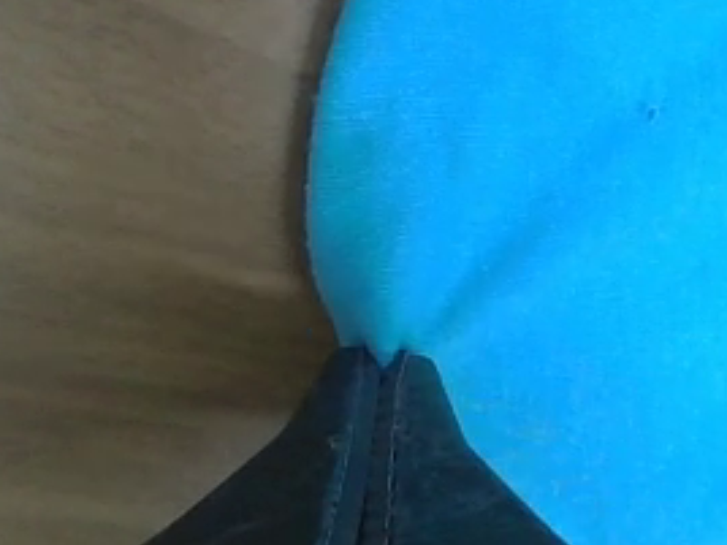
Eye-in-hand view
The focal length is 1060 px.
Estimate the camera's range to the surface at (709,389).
0.170 meters.
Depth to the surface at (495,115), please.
0.144 meters.
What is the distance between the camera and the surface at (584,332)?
0.160 meters.
